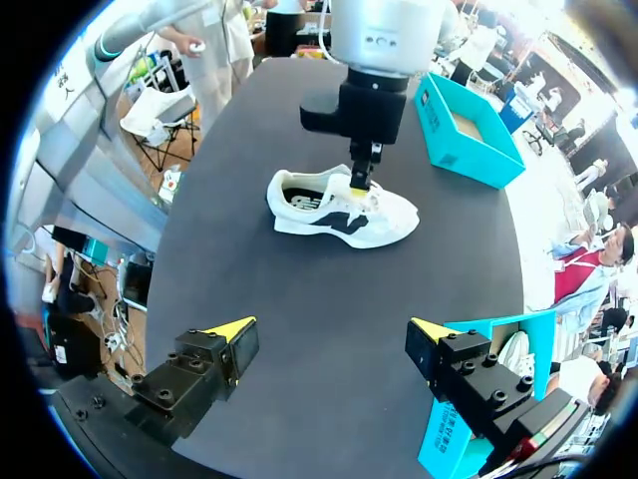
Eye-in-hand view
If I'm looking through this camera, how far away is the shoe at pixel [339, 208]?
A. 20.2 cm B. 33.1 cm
B. 33.1 cm
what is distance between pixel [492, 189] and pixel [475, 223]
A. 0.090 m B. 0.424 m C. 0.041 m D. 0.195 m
D. 0.195 m
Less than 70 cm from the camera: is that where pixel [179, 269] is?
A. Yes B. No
A. Yes
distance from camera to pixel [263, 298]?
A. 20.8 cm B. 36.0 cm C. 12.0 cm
B. 36.0 cm
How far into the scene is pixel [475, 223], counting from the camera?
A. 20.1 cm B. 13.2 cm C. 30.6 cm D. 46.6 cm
D. 46.6 cm
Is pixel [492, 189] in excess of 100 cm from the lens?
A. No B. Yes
A. No
